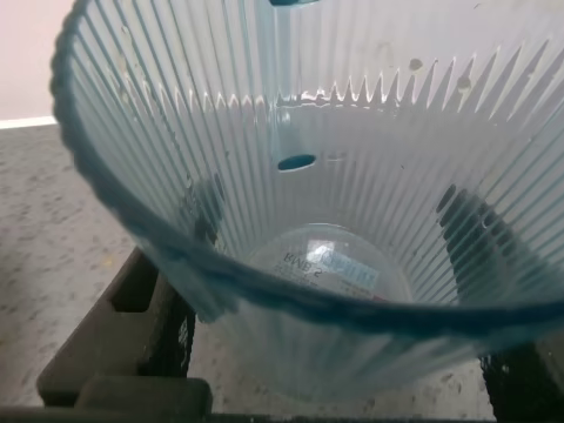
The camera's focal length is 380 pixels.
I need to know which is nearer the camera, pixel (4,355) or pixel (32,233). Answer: pixel (4,355)
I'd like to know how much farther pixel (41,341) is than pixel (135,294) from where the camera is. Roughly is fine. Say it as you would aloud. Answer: eight centimetres
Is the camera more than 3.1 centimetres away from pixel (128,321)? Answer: yep
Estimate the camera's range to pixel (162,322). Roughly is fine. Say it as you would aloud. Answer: eight centimetres
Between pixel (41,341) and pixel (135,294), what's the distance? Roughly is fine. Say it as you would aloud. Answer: twelve centimetres
